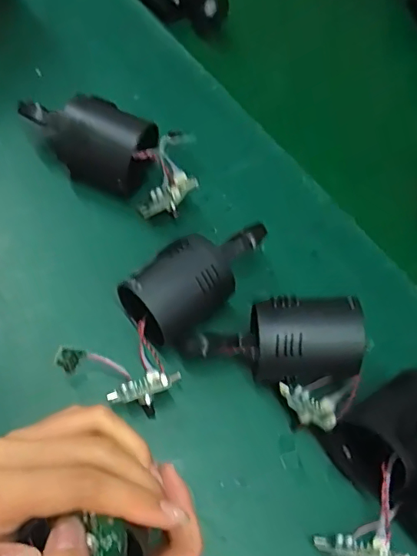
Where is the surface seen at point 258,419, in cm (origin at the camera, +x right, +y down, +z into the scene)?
(3.5, 10.2, 35.9)

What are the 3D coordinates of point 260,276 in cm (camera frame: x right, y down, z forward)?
(3.8, 0.3, 42.5)

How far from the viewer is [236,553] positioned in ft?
1.022

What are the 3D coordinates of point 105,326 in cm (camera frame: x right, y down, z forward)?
(-8.0, 3.9, 38.7)

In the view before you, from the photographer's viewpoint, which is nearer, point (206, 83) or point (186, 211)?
point (186, 211)

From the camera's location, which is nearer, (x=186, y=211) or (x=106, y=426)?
(x=106, y=426)

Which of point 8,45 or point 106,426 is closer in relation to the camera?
point 106,426

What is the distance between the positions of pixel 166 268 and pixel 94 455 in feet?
0.593

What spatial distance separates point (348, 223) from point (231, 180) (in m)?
0.101

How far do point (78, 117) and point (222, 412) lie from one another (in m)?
0.249

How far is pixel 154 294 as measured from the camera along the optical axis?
1.153 feet

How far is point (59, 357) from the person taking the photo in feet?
1.095

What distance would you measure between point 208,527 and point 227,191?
272 mm

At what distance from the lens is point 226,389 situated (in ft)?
1.191

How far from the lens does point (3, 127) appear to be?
46.9 centimetres

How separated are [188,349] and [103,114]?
0.655ft

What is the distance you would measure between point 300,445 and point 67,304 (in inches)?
7.93

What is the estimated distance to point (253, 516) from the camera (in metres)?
0.327

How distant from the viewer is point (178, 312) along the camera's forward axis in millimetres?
360

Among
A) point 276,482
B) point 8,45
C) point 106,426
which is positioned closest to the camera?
point 106,426

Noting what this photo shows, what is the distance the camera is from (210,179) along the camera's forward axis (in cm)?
46.8

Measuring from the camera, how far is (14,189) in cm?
43.7

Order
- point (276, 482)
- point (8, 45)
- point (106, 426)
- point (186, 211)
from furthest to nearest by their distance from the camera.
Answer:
point (8, 45) > point (186, 211) > point (276, 482) > point (106, 426)
